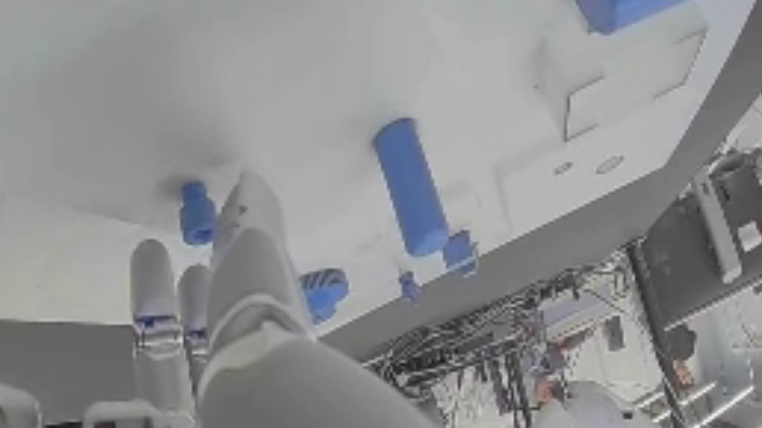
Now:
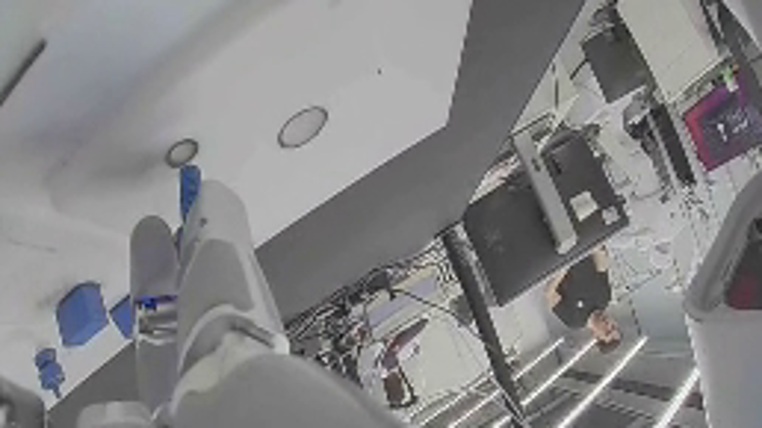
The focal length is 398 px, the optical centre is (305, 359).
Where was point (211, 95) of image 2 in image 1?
[584, 144]
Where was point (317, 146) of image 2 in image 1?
[601, 173]
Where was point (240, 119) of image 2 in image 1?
[585, 156]
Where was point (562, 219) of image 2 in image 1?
[728, 248]
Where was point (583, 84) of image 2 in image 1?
[752, 105]
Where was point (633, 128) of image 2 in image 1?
out of view
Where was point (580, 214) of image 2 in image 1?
[745, 244]
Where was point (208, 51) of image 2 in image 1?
[596, 126]
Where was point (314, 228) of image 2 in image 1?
[561, 224]
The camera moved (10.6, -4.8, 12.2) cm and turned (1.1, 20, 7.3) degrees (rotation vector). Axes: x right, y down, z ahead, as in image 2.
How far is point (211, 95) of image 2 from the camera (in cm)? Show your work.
In image 1: (584, 144)
Lens distortion: too large to triangulate
Estimated depth ~ 11.3 cm
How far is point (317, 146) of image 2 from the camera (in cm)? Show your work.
In image 1: (601, 173)
Lens distortion: too large to triangulate
Estimated depth ~ 17.8 cm
